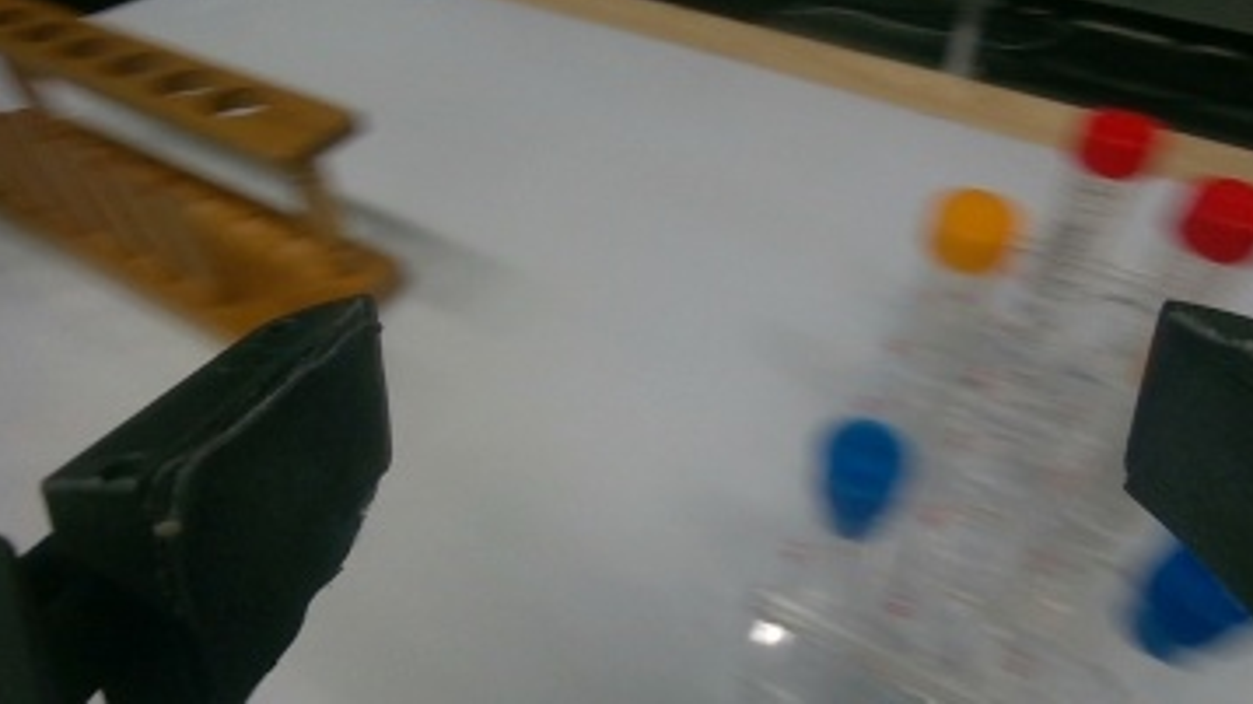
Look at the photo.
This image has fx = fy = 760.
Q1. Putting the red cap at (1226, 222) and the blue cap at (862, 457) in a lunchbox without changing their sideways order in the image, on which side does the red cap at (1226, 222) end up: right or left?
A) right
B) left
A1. A

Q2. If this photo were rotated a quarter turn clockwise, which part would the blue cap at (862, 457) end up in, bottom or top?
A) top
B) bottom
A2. B

